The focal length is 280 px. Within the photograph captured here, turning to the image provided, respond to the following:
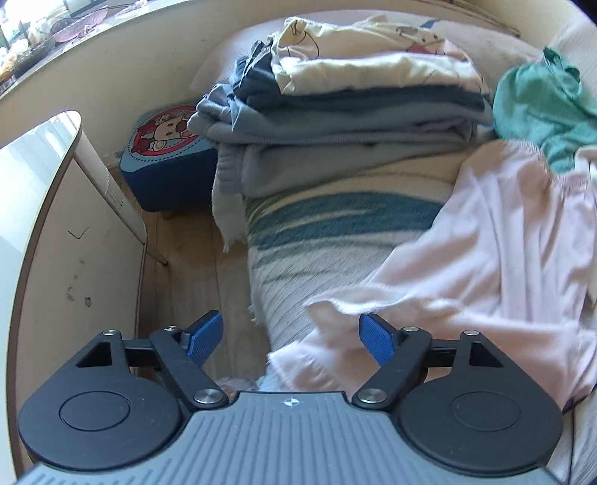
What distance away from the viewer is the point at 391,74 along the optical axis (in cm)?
20.5

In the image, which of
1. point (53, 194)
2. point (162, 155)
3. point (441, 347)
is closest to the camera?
point (441, 347)

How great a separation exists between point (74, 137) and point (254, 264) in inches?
11.11

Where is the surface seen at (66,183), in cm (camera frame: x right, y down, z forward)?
(-26.4, -7.8, 24.5)

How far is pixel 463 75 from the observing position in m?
0.205

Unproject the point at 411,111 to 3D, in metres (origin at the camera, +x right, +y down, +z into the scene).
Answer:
(0.121, -0.136, 0.233)

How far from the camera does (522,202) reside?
199 millimetres

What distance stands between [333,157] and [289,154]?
1.68 inches

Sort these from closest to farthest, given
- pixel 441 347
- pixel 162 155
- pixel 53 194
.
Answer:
pixel 441 347 → pixel 53 194 → pixel 162 155

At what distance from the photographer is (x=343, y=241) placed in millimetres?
221

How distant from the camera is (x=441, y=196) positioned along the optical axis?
23.1 centimetres

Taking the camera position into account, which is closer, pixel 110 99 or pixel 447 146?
pixel 447 146

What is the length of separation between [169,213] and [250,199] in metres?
0.537

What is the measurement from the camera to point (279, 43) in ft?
0.758

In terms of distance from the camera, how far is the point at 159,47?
48.9 cm

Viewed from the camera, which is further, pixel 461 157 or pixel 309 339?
pixel 461 157

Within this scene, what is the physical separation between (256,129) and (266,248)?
0.360 feet

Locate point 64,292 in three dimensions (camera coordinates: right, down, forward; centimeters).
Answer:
(-25.0, 4.8, 23.2)

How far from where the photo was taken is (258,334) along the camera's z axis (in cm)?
57.0

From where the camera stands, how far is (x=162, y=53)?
506mm

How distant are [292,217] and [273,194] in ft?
0.114

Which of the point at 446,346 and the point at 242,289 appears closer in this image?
the point at 446,346

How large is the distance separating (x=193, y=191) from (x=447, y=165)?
0.541 metres
